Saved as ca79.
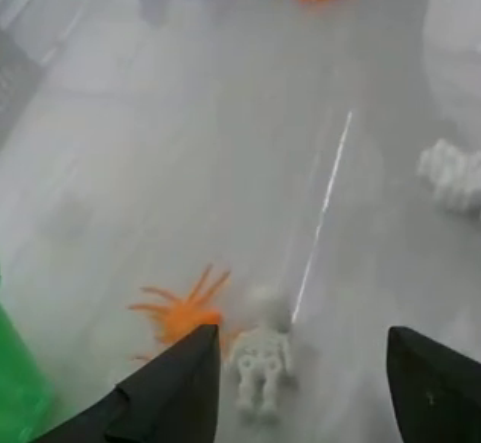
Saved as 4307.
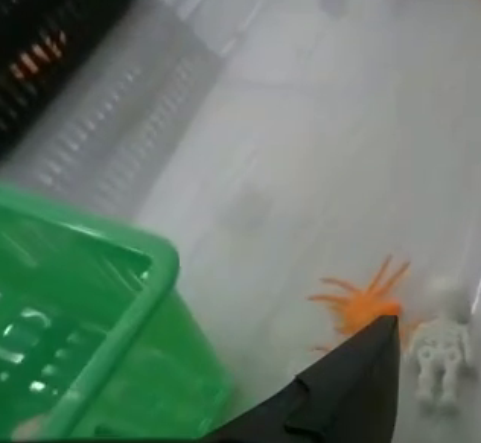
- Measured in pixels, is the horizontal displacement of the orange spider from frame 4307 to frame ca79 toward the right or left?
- Left.
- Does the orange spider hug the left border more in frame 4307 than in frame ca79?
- No.
